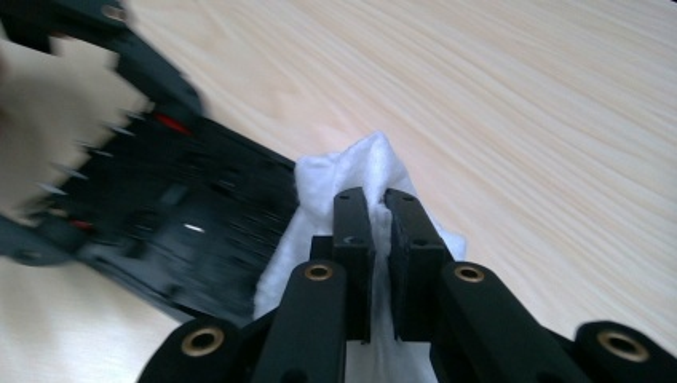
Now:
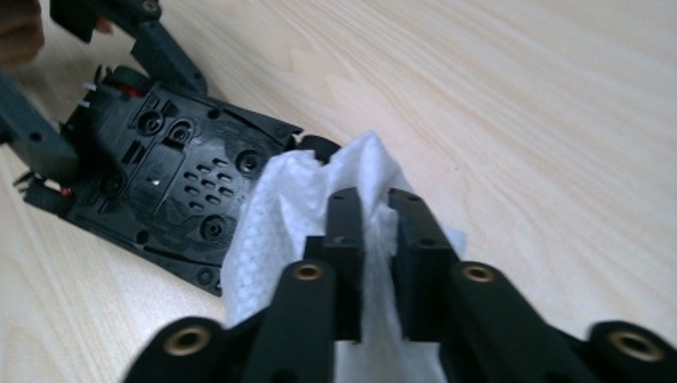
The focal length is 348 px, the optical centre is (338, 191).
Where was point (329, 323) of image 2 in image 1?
on the gripper
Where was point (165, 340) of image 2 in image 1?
on the gripper
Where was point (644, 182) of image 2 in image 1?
[637, 250]
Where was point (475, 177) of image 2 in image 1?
[480, 245]
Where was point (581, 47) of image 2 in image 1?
[562, 106]
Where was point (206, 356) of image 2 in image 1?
on the gripper
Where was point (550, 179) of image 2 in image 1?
[552, 247]
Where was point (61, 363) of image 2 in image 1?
out of view
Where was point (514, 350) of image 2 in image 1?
on the gripper
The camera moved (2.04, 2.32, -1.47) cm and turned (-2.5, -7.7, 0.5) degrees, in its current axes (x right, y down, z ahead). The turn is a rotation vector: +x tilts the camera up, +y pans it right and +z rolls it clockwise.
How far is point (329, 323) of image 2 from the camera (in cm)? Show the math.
In image 1: it moves with the camera, so can't triangulate
Depth ≈ 5.3 cm
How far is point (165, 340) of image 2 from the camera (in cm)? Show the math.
In image 1: it moves with the camera, so can't triangulate
Depth ≈ 5.2 cm
